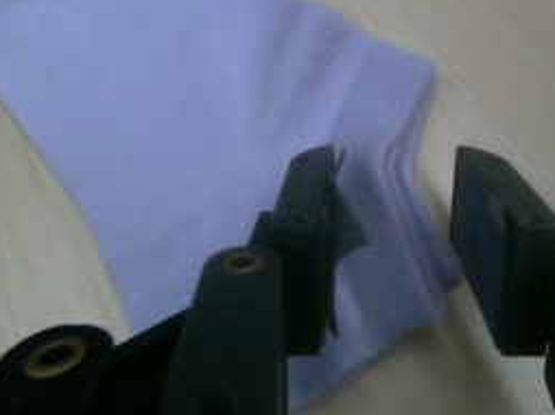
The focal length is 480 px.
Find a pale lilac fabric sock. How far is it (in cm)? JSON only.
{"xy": [169, 70], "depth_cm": 14.0}
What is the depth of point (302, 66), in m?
0.135
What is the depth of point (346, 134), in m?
0.111
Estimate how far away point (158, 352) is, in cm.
6.2
